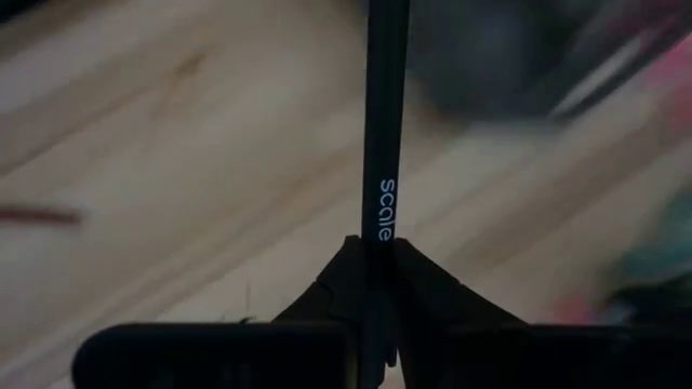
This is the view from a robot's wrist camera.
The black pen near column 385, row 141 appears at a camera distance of 8.8 centimetres.
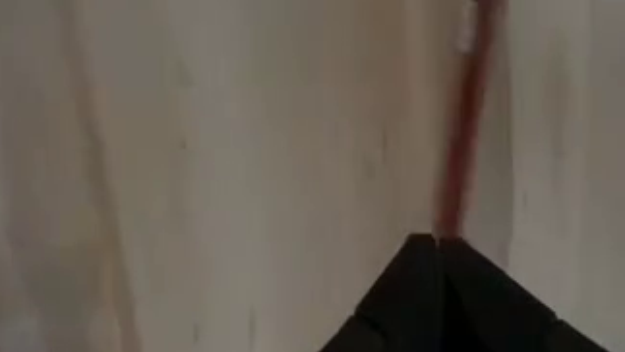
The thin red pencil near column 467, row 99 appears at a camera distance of 15.8 centimetres.
